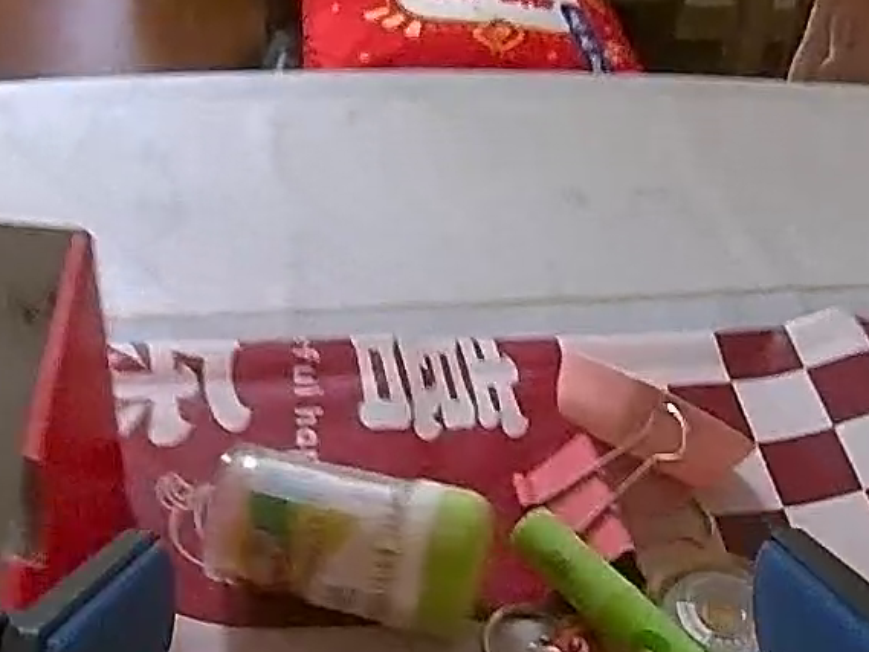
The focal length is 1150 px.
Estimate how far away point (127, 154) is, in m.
0.528
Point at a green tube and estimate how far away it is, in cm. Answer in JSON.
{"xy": [613, 611], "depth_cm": 33.0}
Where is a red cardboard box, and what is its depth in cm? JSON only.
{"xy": [64, 387], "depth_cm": 27.7}
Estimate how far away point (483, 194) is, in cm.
53.7
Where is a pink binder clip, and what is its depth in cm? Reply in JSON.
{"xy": [651, 440], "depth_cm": 36.4}
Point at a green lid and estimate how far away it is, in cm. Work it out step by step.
Position in the image: (448, 562)
Endpoints: (446, 633), (469, 490)
Size in the image = sqrt((469 - 446)^2 + (633 - 490)^2) = 145 px
Real size: about 4.4 cm
Distance = focal length * real size / size in the image = 1150 * 4.4 / 145 = 34.9 cm
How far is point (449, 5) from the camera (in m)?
1.109
